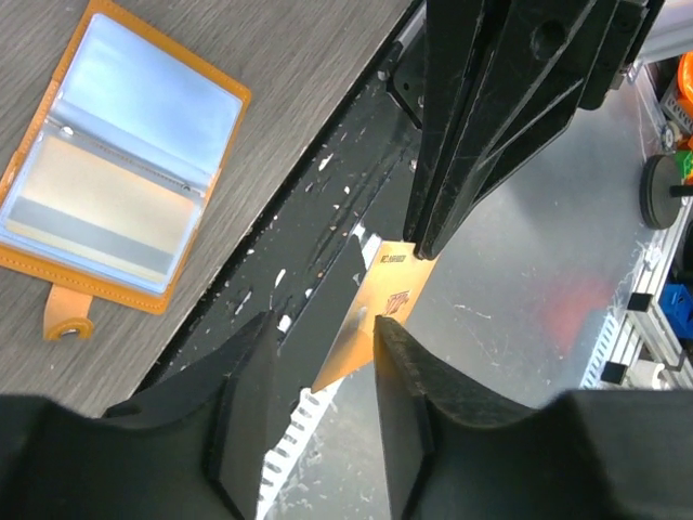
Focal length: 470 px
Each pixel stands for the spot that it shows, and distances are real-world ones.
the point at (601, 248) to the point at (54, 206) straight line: 61.6 centimeters
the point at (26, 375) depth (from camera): 24.5 centimeters
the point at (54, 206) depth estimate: 24.1 centimeters
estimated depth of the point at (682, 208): 78.3 centimeters
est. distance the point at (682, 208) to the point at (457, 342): 58.0 centimeters
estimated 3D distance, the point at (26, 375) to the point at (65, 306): 4.1 centimeters
